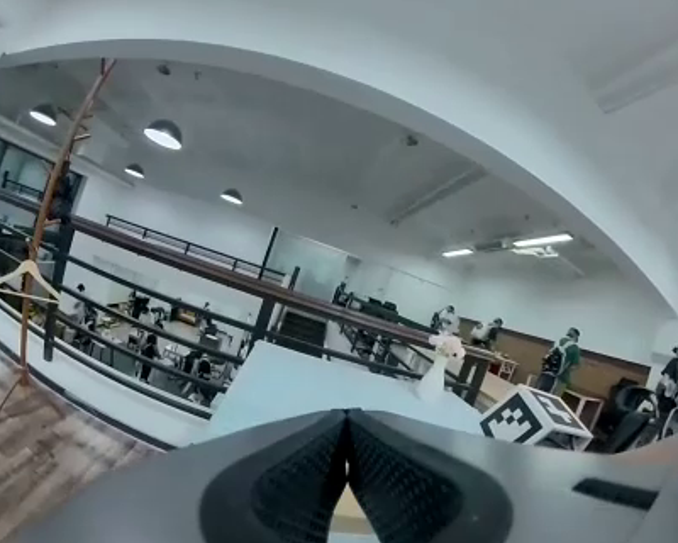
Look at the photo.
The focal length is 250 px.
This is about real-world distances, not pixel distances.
the spot at [331, 143]–the spot at [360, 117] distance ... 0.95 m
distance between the spot at [383, 172] and the spot at [397, 389] ... 4.43 m
further back: the spot at [360, 117] or the spot at [129, 123] ... the spot at [129, 123]
d(the spot at [366, 224], the spot at [500, 83]) ... 5.41 m
the spot at [397, 389] observed depth ... 1.01 m
